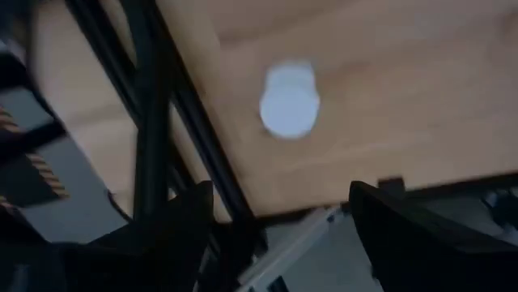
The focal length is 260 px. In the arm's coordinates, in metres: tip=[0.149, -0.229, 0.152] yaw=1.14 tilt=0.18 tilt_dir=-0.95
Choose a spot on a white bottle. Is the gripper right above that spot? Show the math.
White bottle: pixel (290, 100)
Spot straight below the gripper: (286, 118)
Offset right in the picture ≈ 0.002 m
Offset up in the picture ≈ 0.012 m
Picture right, in the arm's axes = (cos(yaw), sin(yaw)) = (cos(1.14), sin(1.14)) = (0.418, 0.909)
Picture up, in the arm's axes = (-sin(yaw), cos(yaw)) = (-0.909, 0.418)
Move = offset right × picture right + offset up × picture up = 0.002 × (0.418, 0.909) + 0.012 × (-0.909, 0.418) = (-0.010, 0.007) m
New position = tip + move = (0.149, -0.229) + (-0.010, 0.007) = (0.139, -0.222) m
Distance to move = √((-0.010)² + 0.007²) = 0.012 m
Lined up (within 0.02 m)? 0.012 < 0.02, so yes
